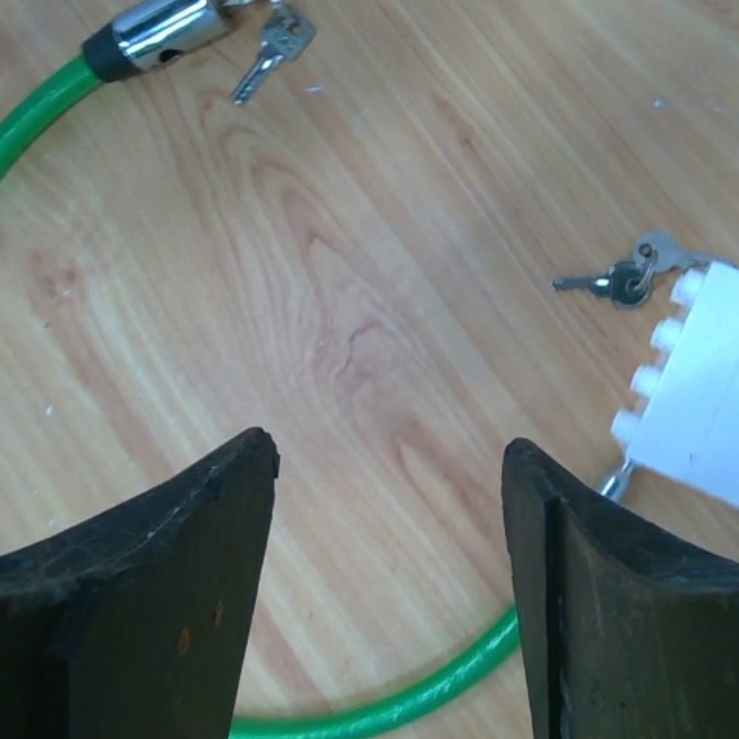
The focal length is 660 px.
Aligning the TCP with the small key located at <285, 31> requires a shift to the left.
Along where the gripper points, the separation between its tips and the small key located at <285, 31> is 17.8 centimetres.
